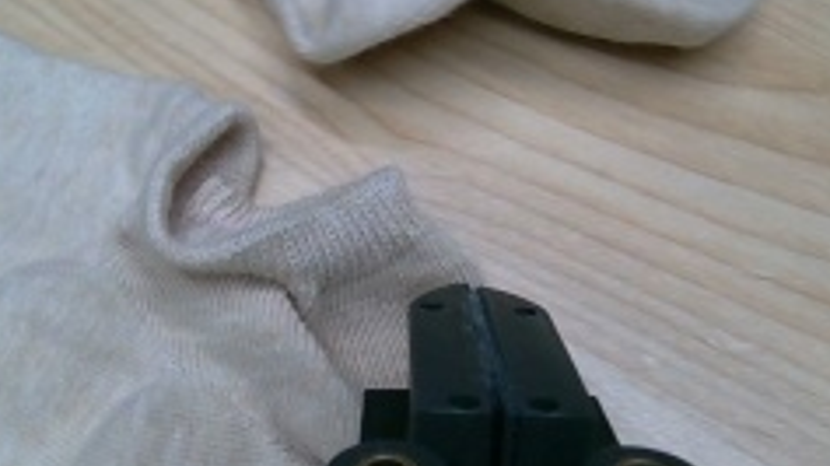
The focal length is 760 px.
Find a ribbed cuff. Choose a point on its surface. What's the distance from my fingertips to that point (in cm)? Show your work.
Where the fingertips would meet: at (468, 369), depth ~ 11.2 cm
Ribbed cuff: at (369, 211), depth ~ 10.2 cm
Forward = object depth - fingertip depth = 10.2 - 11.2 = -1.0 cm
Right of the fingertips ~ -1.4 cm
Down from the fingertips ~ -2.2 cm
Distance = sqrt(forward**2 + right**2 + down**2) = sqrt((-1.0)**2 + (-1.4)**2 + (-2.2)**2) = 2.8 cm
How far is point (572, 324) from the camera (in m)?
0.119
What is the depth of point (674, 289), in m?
0.122
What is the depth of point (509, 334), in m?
0.089
